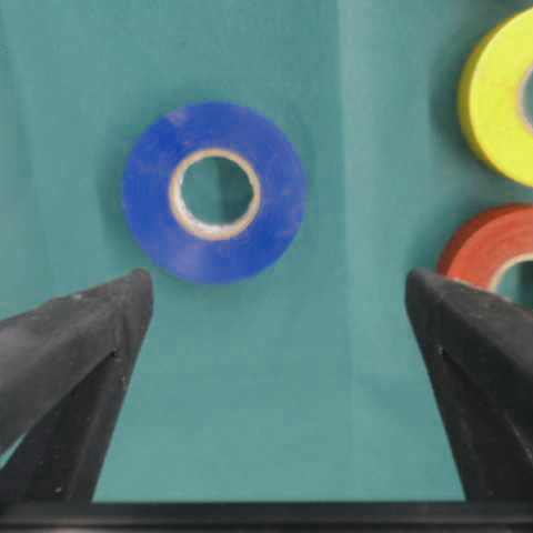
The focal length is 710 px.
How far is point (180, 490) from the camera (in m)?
0.336
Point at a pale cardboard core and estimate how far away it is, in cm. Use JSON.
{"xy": [212, 232], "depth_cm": 29.8}
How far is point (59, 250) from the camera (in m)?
0.310
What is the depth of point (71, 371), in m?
0.120
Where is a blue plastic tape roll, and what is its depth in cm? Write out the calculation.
Position in the image: (202, 252)
Edge pixels: (123, 192), (305, 192)
Size in pixels = 305 - 123 = 182 px
Real size ~ 7.5 cm
Distance = focal length * real size / size in pixels = 710 * 7.5 / 182 = 29.3 cm
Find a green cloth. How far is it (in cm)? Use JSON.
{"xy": [279, 388], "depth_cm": 32.6}
